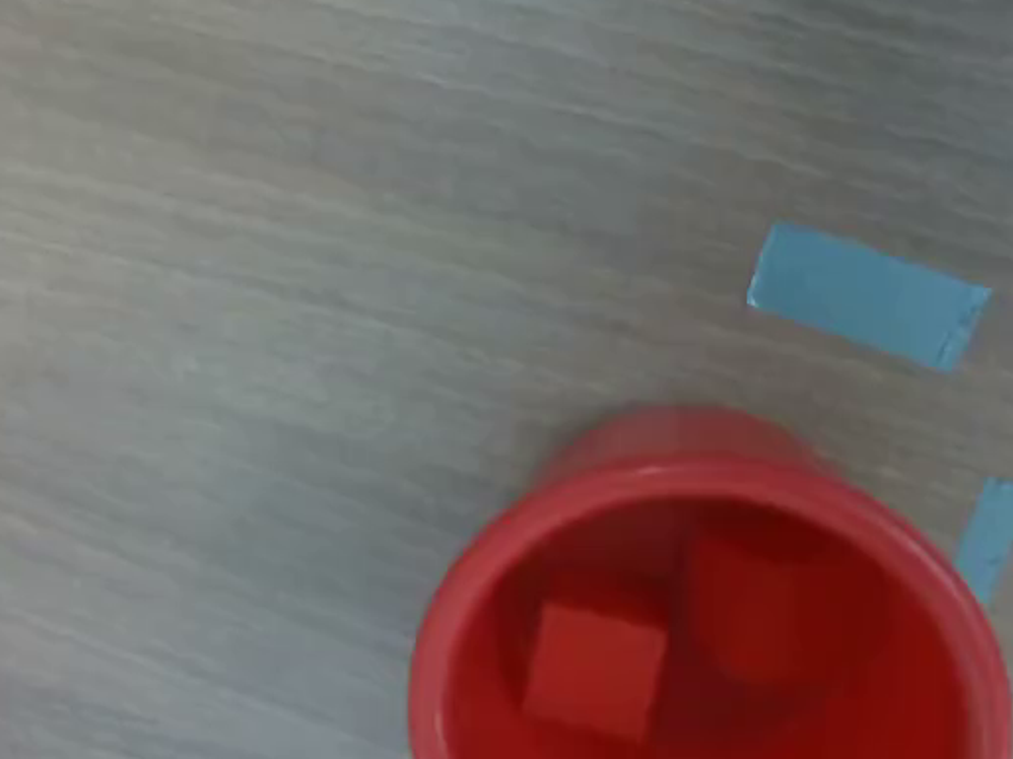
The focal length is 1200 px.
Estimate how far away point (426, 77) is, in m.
0.249
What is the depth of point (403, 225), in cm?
25.8
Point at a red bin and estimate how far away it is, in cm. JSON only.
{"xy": [712, 692], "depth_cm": 26.8}
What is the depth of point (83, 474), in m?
0.289
